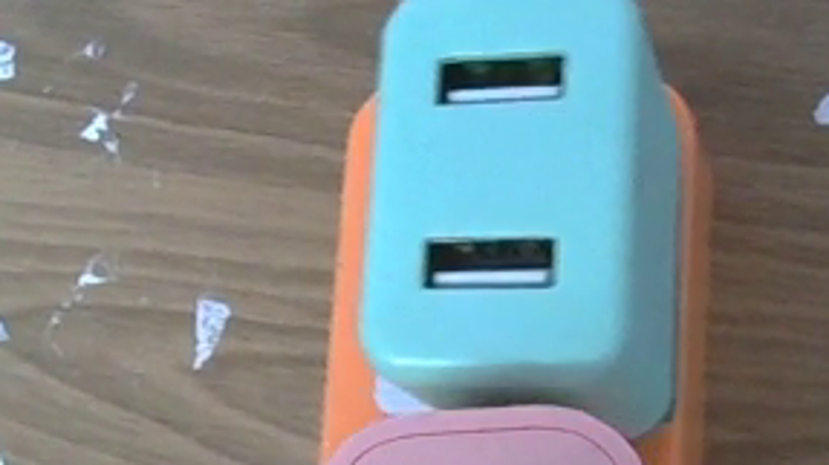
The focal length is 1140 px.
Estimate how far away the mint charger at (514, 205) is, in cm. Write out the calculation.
True size: about 3.1 cm
Edge pixels: (367, 202), (679, 209)
Size in the image = sqrt((679 - 367)^2 + (209 - 202)^2) = 312 px
Distance from the camera = focal length * true size / size in the image = 1140 * 3.1 / 312 = 11.3 cm
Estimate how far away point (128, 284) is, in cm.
20.2
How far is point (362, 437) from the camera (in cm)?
9.0
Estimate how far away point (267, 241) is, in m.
0.196
